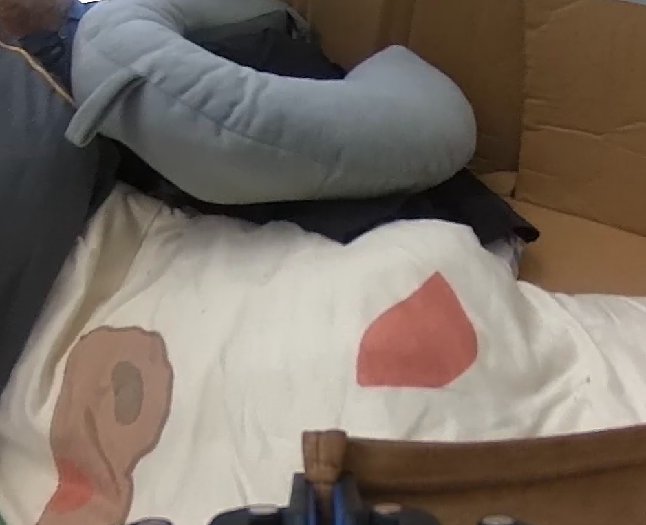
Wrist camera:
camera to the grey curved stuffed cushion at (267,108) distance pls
27.8 cm
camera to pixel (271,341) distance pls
25.5 cm
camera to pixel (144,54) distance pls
28.1 cm
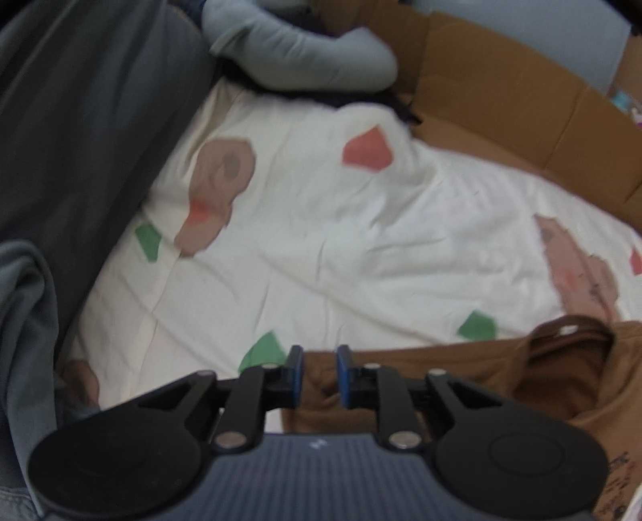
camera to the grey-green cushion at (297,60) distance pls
27.6 cm
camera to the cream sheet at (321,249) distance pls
29.0 cm
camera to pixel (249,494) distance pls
4.3 cm
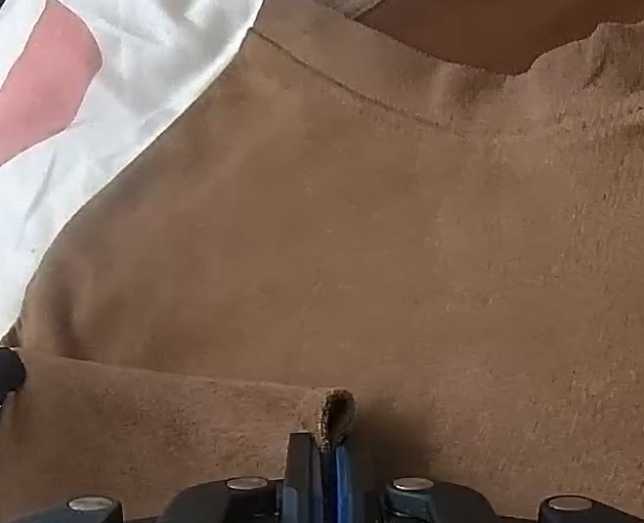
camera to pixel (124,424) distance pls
22.0 cm
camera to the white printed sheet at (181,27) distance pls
28.1 cm
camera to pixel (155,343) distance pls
23.0 cm
